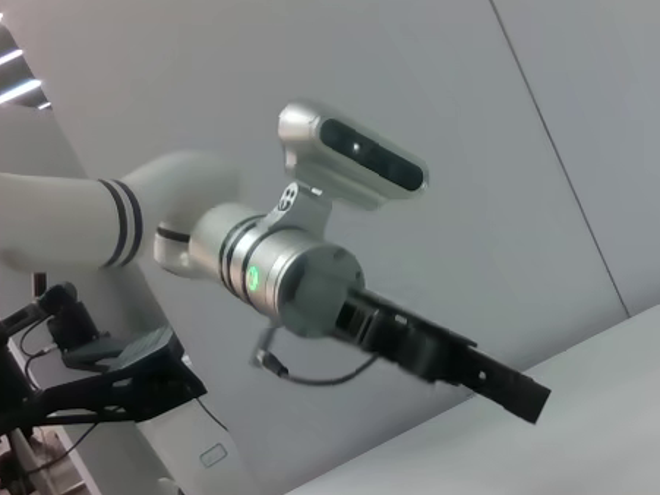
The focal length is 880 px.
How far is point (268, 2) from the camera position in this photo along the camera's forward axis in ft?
2.65

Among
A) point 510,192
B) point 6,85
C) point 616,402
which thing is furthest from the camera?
point 6,85

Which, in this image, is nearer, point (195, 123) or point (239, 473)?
point (195, 123)

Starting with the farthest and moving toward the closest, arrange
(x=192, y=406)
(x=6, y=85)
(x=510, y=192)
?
(x=6, y=85) > (x=192, y=406) > (x=510, y=192)

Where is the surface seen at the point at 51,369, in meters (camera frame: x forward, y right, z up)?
(2.088, -0.637, -0.283)

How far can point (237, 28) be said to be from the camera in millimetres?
810

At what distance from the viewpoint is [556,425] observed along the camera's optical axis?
2.219 feet

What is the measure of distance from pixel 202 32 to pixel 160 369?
3.255 ft

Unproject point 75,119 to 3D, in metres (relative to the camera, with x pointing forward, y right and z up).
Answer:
(0.811, -0.224, 0.113)

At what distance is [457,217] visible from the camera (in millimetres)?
841

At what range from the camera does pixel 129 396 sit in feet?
5.55

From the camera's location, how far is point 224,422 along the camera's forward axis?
0.85 meters

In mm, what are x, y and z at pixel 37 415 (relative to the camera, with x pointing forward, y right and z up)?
(1701, -546, -315)

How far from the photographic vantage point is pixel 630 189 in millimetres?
847

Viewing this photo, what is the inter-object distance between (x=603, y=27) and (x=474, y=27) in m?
0.12

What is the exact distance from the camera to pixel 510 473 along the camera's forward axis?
63.5 cm

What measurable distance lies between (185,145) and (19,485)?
12.831 feet

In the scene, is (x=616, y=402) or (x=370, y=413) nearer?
(x=616, y=402)

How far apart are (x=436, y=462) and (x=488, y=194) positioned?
0.26 metres

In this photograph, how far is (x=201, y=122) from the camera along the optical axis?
0.82m

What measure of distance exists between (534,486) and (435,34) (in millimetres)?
427

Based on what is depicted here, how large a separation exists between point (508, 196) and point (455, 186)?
0.172ft
